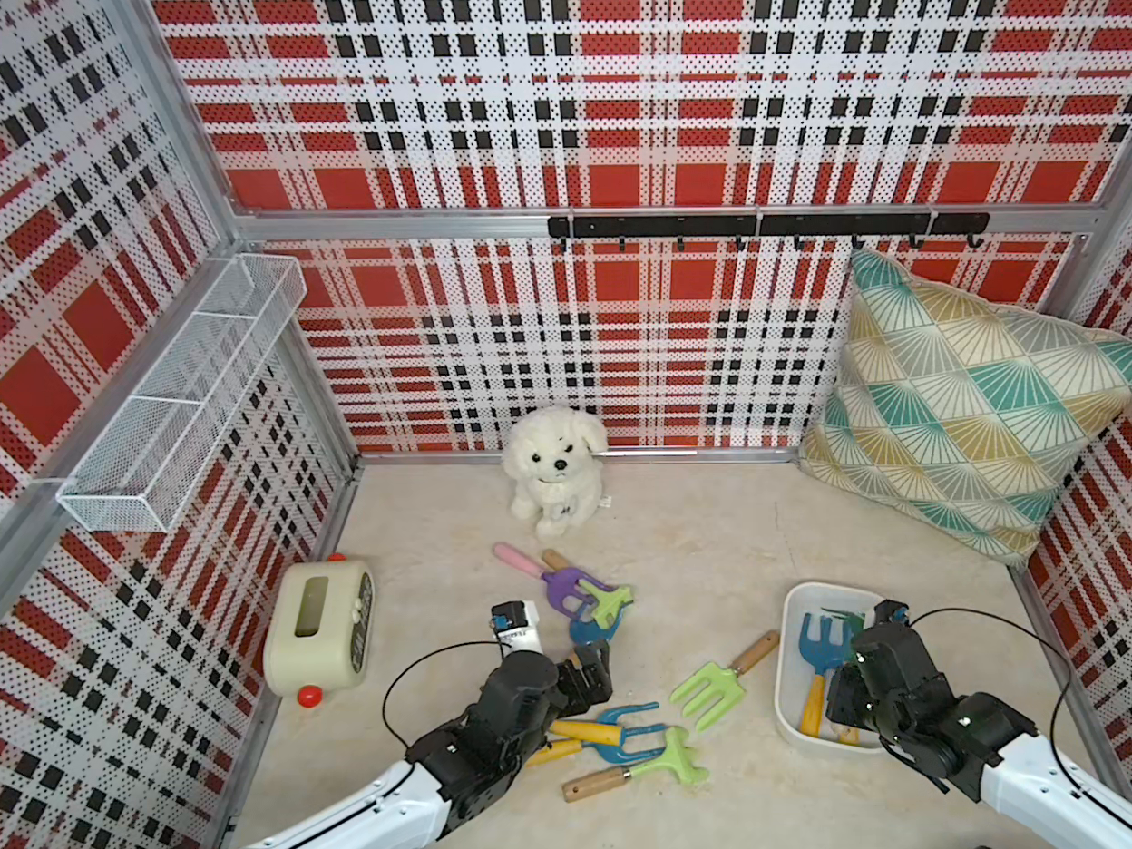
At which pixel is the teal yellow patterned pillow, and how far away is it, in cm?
(954, 415), 93.7 cm
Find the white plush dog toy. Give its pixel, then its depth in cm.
(551, 455), 99.0 cm
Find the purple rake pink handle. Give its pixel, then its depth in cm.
(567, 593), 102.8 cm
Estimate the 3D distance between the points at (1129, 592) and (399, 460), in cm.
120.9
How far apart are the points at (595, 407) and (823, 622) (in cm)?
56.0
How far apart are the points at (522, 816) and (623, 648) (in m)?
0.268
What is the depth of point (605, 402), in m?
1.217
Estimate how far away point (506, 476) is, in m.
1.028
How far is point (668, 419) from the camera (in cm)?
125.3
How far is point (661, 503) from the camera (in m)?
1.164
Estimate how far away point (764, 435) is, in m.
1.288
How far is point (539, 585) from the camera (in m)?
1.052
